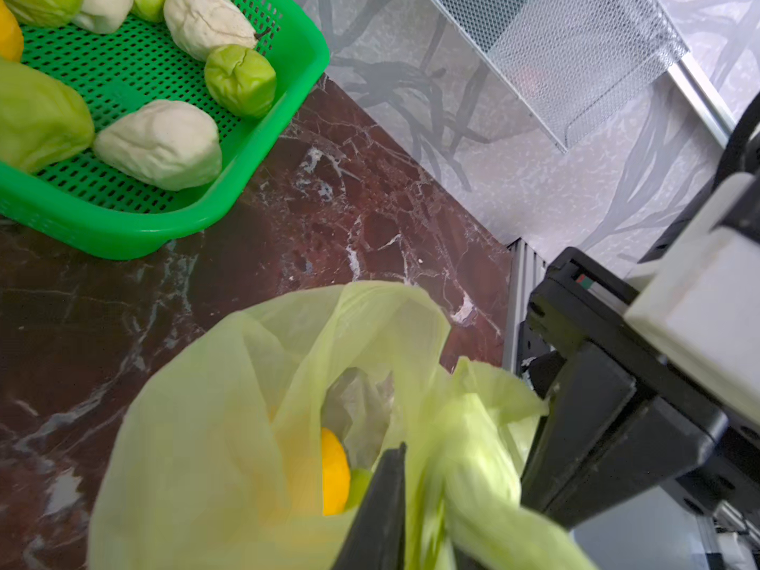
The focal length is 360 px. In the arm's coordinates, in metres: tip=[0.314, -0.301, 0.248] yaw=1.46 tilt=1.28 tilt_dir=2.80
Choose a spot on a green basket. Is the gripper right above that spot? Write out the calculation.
Green basket: at (110, 215)
Spot straight below the gripper: (209, 548)
Offset right in the image ≈ -0.125 m
Offset up in the image ≈ 0.130 m
Image right, in the arm's axes = (cos(yaw), sin(yaw)) = (cos(1.46), sin(1.46)) = (0.111, 0.994)
Image up, in the arm's axes = (-sin(yaw), cos(yaw)) = (-0.994, 0.111)
Move = offset right × image right + offset up × image up = -0.125 × (0.111, 0.994) + 0.130 × (-0.994, 0.111) = (-0.143, -0.110) m
Goal = tip + move = (0.314, -0.301) + (-0.143, -0.110) = (0.171, -0.411) m
Distance to move = √((-0.143)² + (-0.110)²) = 0.180 m
Lined up (within 0.02 m)? 0.180 ≥ 0.02, so no
